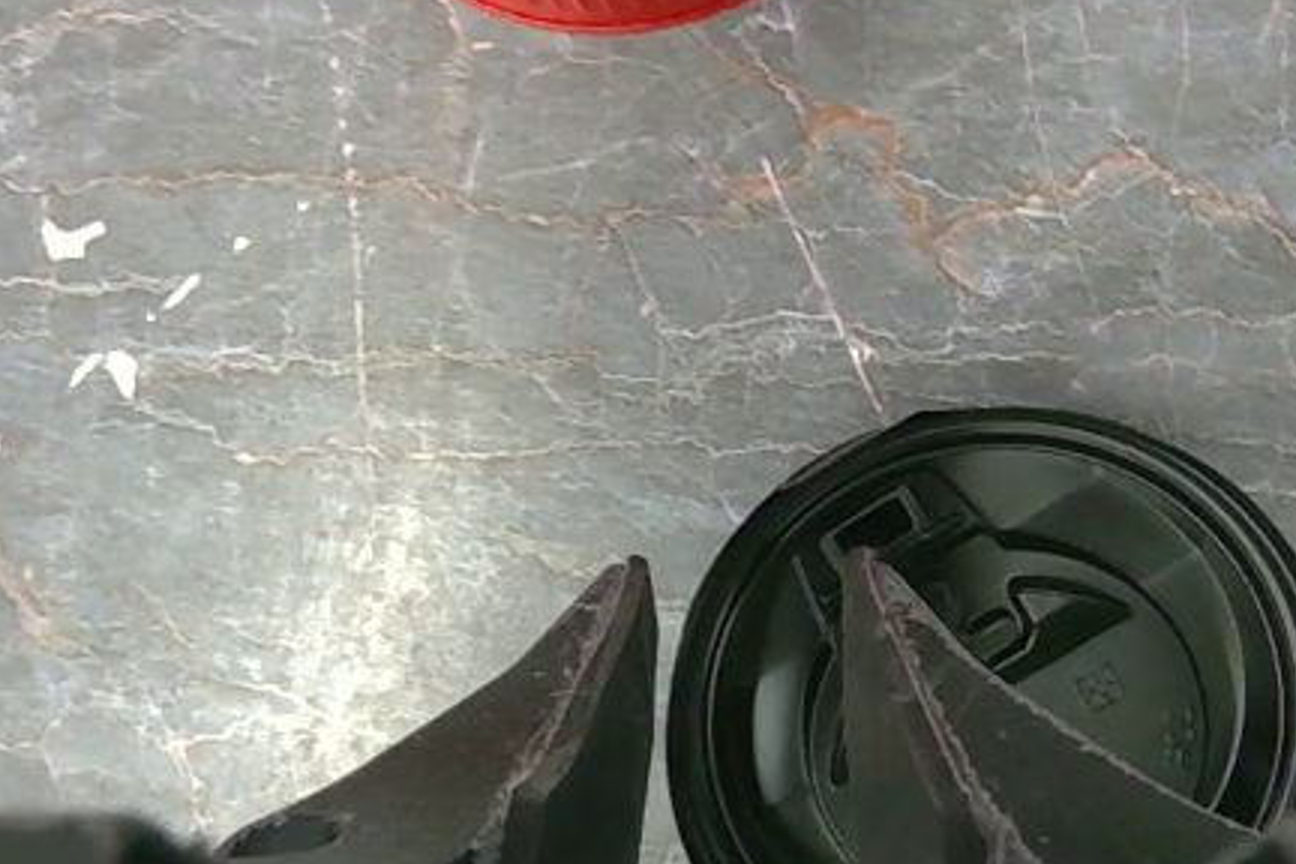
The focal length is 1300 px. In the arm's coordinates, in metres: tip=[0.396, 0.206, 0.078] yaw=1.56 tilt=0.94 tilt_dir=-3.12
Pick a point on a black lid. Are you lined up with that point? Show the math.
Black lid: pixel (1105, 568)
Spot straight below the gripper: (761, 574)
Gap right in the picture ≈ 0.049 m
Gap up in the picture ≈ 0.002 m
Picture right, in the arm's axes = (cos(yaw), sin(yaw)) = (cos(1.56), sin(1.56)) = (0.011, 1.000)
Picture up, in the arm's axes = (-sin(yaw), cos(yaw)) = (-1.000, 0.011)
Move = gap right * picture right + gap up * picture up = 0.049 * (0.011, 1.000) + 0.002 * (-1.000, 0.011) = (-0.001, 0.049) m
Target = tip + move = (0.396, 0.206) + (-0.001, 0.049) = (0.395, 0.255) m
Length of the move = sqrt((-0.001)^2 + 0.049^2) = 0.049 m
Lined up (within 0.02 m)? 0.049 >= 0.02, so no
